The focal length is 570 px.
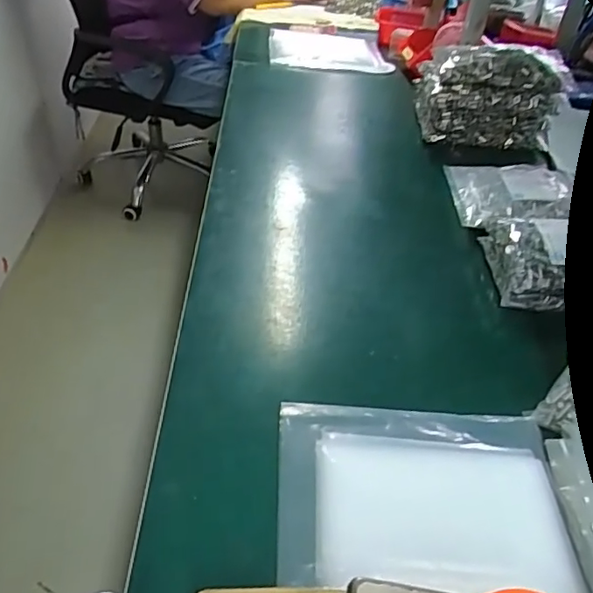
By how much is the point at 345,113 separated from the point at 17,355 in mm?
1226

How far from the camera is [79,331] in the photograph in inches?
71.74

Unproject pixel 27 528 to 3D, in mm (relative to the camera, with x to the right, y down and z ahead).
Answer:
(-645, 556, 1366)

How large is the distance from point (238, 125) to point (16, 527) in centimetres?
108.6

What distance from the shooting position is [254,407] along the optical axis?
1.844 feet

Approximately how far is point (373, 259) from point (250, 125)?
43.0cm

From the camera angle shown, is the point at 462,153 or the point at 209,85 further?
the point at 209,85

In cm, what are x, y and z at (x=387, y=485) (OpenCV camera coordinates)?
(7.9, 16.4, 49.3)

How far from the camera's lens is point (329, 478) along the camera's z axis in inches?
19.45

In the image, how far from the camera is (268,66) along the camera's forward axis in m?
1.220

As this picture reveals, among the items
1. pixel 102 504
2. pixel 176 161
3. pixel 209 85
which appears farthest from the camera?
pixel 176 161

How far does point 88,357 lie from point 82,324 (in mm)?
127

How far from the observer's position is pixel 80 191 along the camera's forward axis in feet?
7.392

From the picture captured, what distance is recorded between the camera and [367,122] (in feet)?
3.532

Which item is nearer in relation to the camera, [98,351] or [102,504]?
[102,504]

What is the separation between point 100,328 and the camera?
185.3 centimetres

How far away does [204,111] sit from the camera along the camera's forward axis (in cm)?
178.6

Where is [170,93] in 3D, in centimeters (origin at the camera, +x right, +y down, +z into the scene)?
(-39.3, -63.3, 177.3)

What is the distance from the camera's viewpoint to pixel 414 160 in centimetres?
101.1

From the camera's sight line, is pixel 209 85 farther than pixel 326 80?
Yes

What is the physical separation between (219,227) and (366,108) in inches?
19.54

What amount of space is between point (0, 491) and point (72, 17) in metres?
1.329

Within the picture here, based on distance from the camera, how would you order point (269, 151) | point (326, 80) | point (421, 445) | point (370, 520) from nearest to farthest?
point (370, 520), point (421, 445), point (269, 151), point (326, 80)
